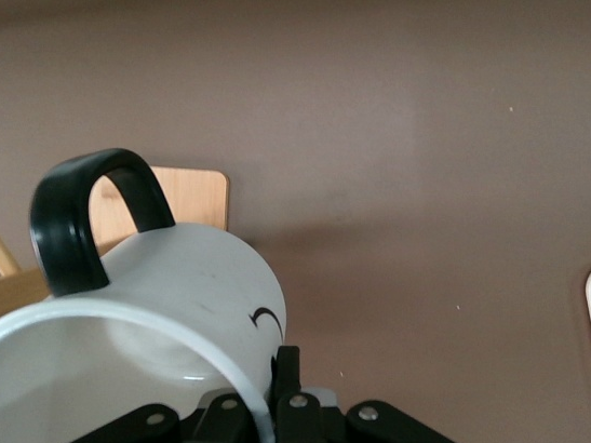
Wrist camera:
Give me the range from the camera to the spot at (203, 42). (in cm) Its depth is about 45.5 centimeters.
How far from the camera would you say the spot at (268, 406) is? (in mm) Maybe 121 millimeters.
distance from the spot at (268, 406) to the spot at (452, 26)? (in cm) That's roughly 45.4 centimeters.
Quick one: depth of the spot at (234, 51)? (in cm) 45.5 centimeters from the camera.
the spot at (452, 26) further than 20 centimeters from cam Yes.
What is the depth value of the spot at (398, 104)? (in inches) 17.9 inches or so.
